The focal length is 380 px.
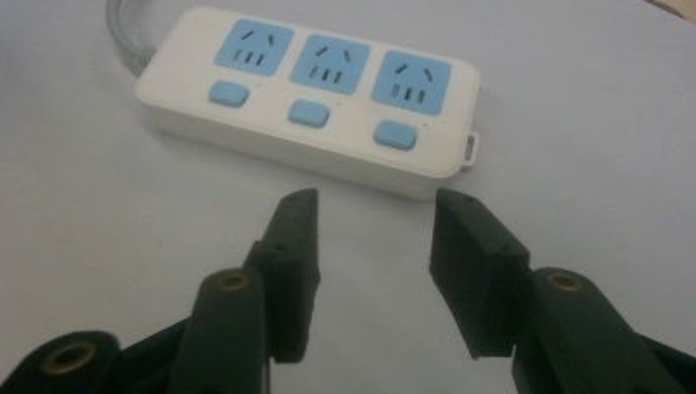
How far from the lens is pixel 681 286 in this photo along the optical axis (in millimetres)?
176

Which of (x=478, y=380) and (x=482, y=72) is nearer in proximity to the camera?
(x=478, y=380)

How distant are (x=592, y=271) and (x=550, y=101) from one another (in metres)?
0.098

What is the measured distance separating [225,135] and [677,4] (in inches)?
12.78

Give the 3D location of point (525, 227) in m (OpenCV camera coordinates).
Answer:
(0.088, 0.015, 0.188)

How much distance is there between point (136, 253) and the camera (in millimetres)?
184

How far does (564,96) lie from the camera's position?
21.9 centimetres

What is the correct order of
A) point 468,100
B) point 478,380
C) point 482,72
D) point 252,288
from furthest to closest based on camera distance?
1. point 482,72
2. point 468,100
3. point 478,380
4. point 252,288

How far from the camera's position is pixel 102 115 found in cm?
21.6

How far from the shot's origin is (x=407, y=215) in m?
0.191

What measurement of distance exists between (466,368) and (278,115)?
0.141 meters

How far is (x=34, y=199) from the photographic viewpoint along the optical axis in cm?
19.6

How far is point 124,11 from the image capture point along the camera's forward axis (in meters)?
0.249

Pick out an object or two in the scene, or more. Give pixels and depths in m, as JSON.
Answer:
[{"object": "strip", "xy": [311, 98], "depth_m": 0.183}]

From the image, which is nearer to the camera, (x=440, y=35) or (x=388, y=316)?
(x=388, y=316)

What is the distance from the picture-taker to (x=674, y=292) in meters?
0.175

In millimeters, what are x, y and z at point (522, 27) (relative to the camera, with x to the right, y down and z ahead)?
(111, -109, 241)

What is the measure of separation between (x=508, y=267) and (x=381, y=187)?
0.390ft
